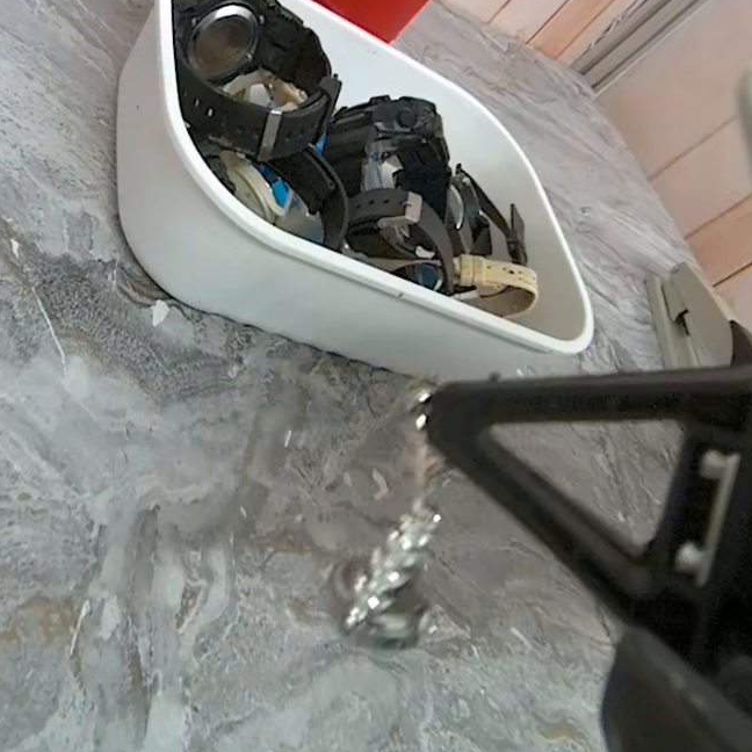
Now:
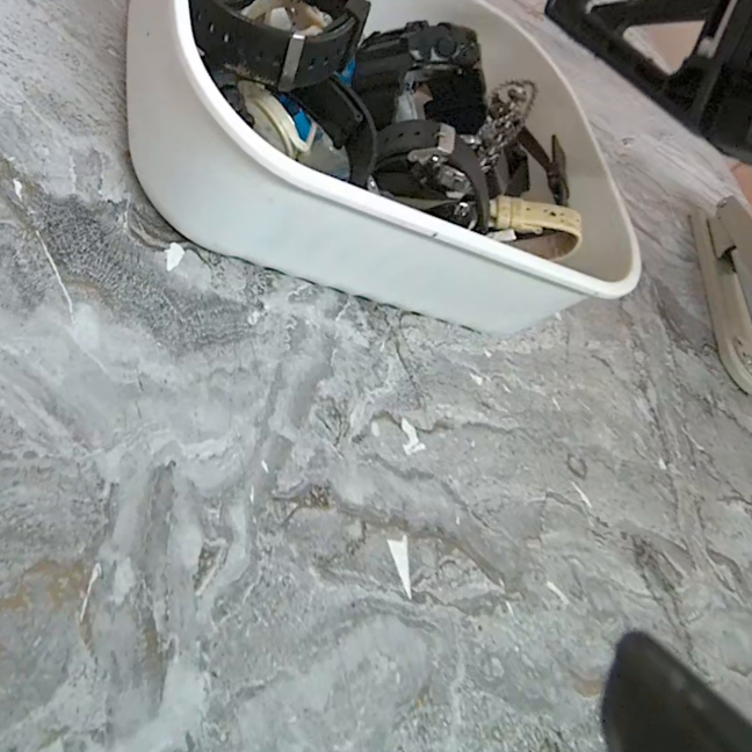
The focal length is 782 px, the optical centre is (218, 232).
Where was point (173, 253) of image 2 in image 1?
[158, 310]
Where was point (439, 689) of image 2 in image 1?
[408, 729]
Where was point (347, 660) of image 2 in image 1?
[321, 698]
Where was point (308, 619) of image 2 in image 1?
[284, 657]
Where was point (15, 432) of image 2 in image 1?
[11, 475]
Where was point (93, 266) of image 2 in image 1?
[84, 321]
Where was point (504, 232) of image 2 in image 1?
[466, 291]
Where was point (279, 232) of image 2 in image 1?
[256, 291]
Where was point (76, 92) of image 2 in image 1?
[69, 159]
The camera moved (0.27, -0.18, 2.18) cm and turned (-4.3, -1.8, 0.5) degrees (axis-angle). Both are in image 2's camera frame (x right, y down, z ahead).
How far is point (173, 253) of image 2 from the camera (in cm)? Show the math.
Same point in image 1: (158, 310)
Lens distortion: small
Without the rotation = (158, 310) rotated by (4.3, 1.8, -0.5) degrees = (183, 251)
Parallax in x = 183 − 173 = 10 px
Pixels from centre = 183 − 218 = -35 px
Depth = (focal length × move right − pixels from centre × move ahead) ÷ parallax = (782 × 0.27 − (-35) × 2.18) ÷ 10 = (211.14 − (-76.3)) ÷ 10 = 287.44 ÷ 10 = 28.7 cm
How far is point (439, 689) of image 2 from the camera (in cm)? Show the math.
Same point in image 1: (408, 729)
Lens distortion: small, but non-square pixels can throw off triangulation
Estimated depth ≈ 25.7 cm
